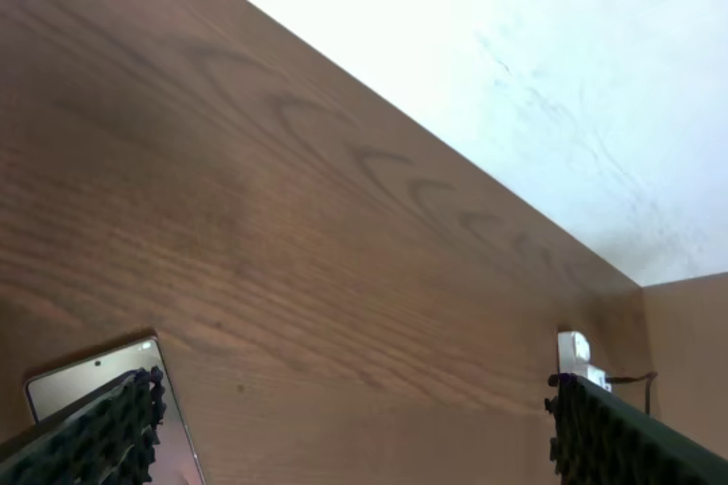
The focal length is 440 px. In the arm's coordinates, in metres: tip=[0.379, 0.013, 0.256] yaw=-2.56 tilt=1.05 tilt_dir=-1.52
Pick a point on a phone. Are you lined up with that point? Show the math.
Phone: pixel (59, 385)
Where the gripper would land if lowered straight down: (91, 407)
Error right in the picture ≈ -0.021 m
Error up in the picture ≈ 0.012 m
Picture right, in the arm's axes = (cos(yaw), sin(yaw)) = (cos(-2.56), sin(-2.56)) = (-0.836, -0.549)
Picture up, in the arm's axes = (-sin(yaw), cos(yaw)) = (0.549, -0.836)
Move = error right × picture right + error up × picture up = -0.021 × (-0.836, -0.549) + 0.012 × (0.549, -0.836) = (0.024, 0.001) m
Goal = tip + move = (0.379, 0.013) + (0.024, 0.001) = (0.403, 0.014) m
Length of the move = √(0.024² + 0.001²) = 0.024 m
Lined up (within 0.02 m)? 0.024 ≥ 0.02, so no
